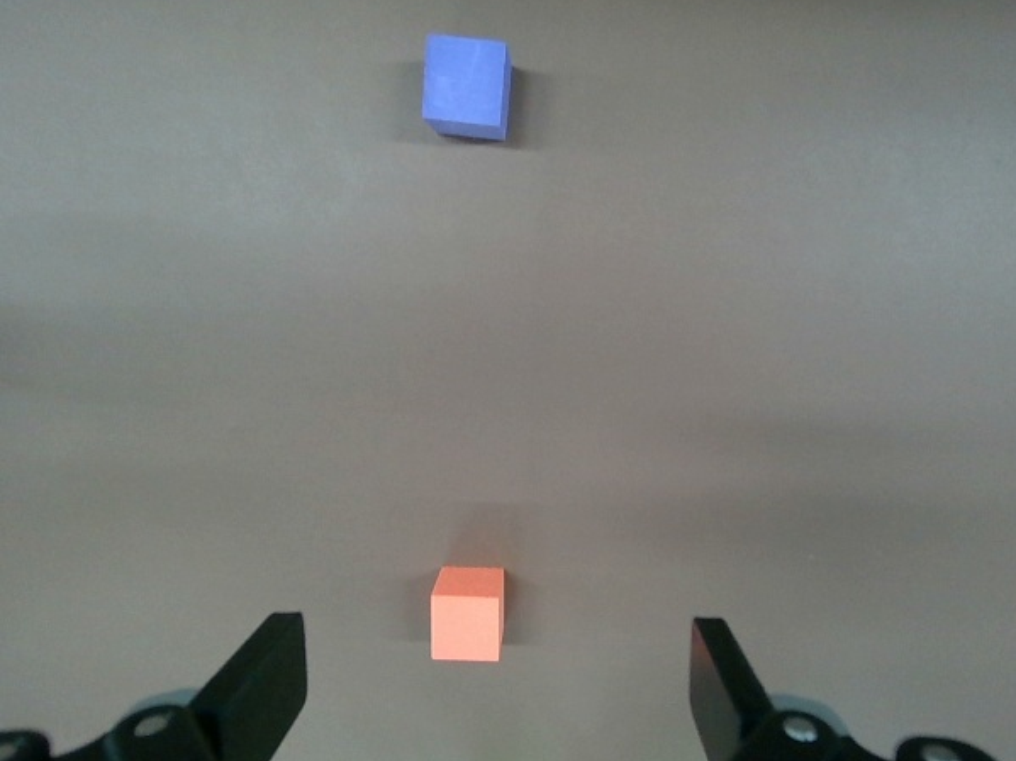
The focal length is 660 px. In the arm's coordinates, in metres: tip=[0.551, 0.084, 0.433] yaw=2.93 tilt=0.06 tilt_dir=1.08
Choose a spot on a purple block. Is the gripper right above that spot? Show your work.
Purple block: pixel (467, 85)
Spot straight below the gripper: (537, 375)
Offset right in the image: about -0.046 m
Offset up in the image: about 0.229 m
Image right, in the arm's axes = (cos(yaw), sin(yaw)) = (cos(2.93), sin(2.93)) = (-0.978, 0.210)
Image up, in the arm's axes = (-sin(yaw), cos(yaw)) = (-0.210, -0.978)
Move = offset right * image right + offset up * image up = -0.046 * (-0.978, 0.210) + 0.229 * (-0.210, -0.978) = (-0.003, -0.234) m
Target = tip + move = (0.551, 0.084) + (-0.003, -0.234) = (0.548, -0.150) m
Length of the move = sqrt((-0.003)^2 + (-0.234)^2) = 0.234 m
Lined up (within 0.02 m)? 0.234 >= 0.02, so no
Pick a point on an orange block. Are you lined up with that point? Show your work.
Orange block: pixel (467, 612)
Spot straight below the gripper: (537, 375)
Offset right in the image: about -0.065 m
Offset up in the image: about -0.204 m
Image right, in the arm's axes = (cos(yaw), sin(yaw)) = (cos(2.93), sin(2.93)) = (-0.978, 0.210)
Image up, in the arm's axes = (-sin(yaw), cos(yaw)) = (-0.210, -0.978)
Move = offset right * image right + offset up * image up = -0.065 * (-0.978, 0.210) + (-0.204) * (-0.210, -0.978) = (0.106, 0.186) m
Target = tip + move = (0.551, 0.084) + (0.106, 0.186) = (0.657, 0.270) m
Length of the move = sqrt(0.106^2 + 0.186^2) = 0.214 m
Lined up (within 0.02 m)? 0.214 >= 0.02, so no
